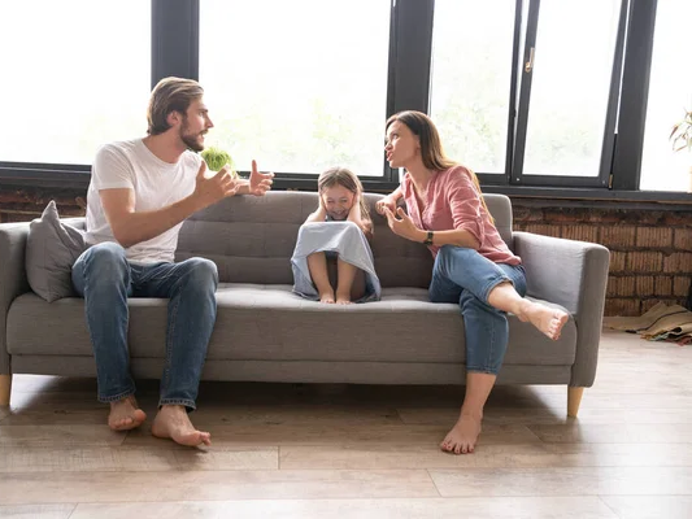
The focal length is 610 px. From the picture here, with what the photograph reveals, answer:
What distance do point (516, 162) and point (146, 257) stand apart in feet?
8.33

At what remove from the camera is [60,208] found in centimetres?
365

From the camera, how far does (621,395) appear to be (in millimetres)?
2496

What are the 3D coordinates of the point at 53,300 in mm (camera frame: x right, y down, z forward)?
(-983, 138, 2043)

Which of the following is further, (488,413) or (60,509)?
(488,413)

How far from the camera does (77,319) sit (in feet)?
6.66

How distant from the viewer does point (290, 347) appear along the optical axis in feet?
6.84

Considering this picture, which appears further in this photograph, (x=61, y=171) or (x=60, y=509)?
(x=61, y=171)

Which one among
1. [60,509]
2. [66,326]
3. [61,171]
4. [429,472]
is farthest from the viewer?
[61,171]

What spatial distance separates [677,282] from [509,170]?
4.46 ft

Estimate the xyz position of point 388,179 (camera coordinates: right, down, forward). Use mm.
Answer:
(269, -502, 3858)

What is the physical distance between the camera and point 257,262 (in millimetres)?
2696

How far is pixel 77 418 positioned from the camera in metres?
2.00

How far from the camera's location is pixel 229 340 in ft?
6.76

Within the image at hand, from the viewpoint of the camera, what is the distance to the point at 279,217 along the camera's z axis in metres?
2.73

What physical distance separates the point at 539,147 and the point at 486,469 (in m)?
2.69

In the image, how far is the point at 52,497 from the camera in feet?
4.81

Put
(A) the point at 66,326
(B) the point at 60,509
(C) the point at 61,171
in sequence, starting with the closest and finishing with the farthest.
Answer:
(B) the point at 60,509, (A) the point at 66,326, (C) the point at 61,171

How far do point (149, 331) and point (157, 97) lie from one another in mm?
876

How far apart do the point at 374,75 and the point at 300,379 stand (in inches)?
91.2

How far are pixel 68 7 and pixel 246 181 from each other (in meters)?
1.90

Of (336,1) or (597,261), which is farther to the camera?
(336,1)

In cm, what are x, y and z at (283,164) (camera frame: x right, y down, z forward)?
(-39, -60, 384)
